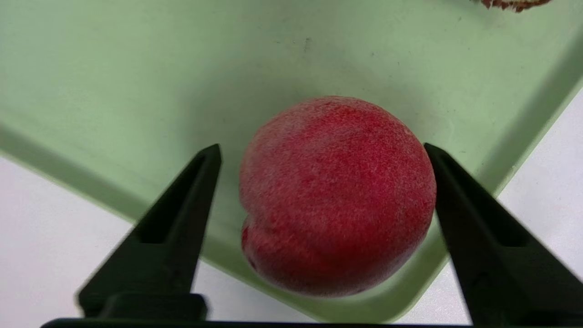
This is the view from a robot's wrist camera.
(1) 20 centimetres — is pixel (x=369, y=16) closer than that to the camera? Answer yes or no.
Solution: yes
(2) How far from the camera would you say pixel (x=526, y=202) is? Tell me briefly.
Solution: 14.7 centimetres from the camera.
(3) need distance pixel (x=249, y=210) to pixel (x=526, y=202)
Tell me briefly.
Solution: Approximately 14.6 centimetres.
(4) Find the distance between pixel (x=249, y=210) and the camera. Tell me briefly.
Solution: Roughly 7.9 centimetres.
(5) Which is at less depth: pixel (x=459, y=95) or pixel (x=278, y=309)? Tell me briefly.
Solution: Pixel (x=459, y=95).
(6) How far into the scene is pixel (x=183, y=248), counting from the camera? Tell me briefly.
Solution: 8.1 centimetres from the camera.
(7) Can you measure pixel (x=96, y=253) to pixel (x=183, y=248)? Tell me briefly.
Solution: About 11.6 centimetres.
